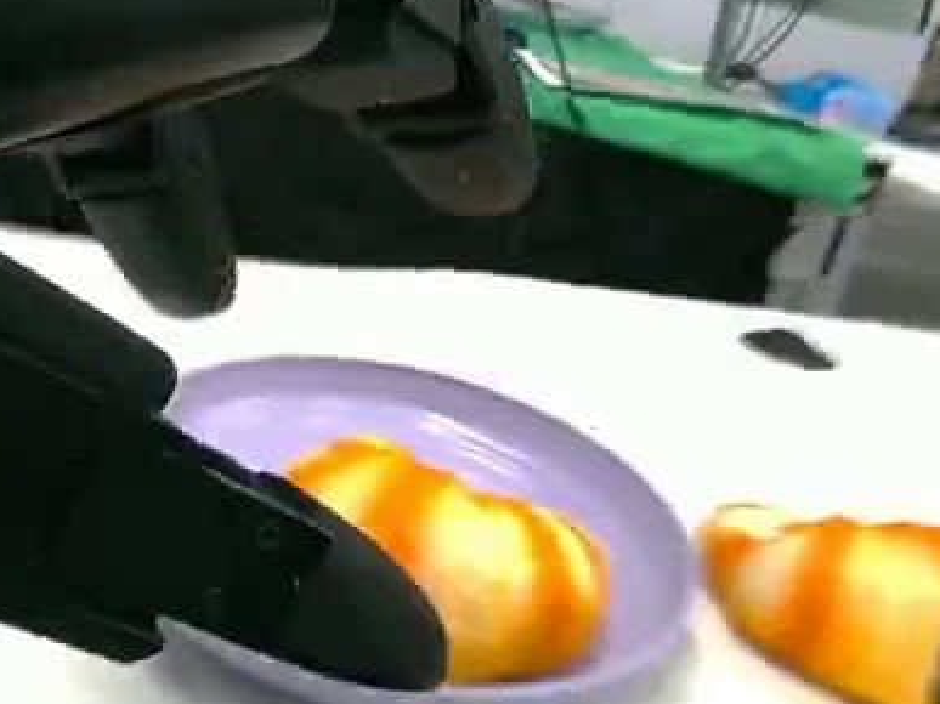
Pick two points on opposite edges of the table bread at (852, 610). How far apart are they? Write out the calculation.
True span ≈ 5.6 cm
Edge pixels: (839, 697), (867, 520)
Apparent span = √((867 − 839)² + (697 − 520)²) = 179 px
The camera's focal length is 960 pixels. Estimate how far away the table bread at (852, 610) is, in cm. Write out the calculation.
Distance = focal length × true span ÷ apparent span = 960 × 5.6 ÷ 179 = 30.0 cm
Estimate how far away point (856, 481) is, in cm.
44.3
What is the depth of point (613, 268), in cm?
95.4
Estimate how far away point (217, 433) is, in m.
0.367
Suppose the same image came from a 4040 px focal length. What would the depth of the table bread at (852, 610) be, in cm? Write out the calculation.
Distance = focal length × true span ÷ apparent span = 4040 × 5.6 ÷ 179 = 126.4 cm
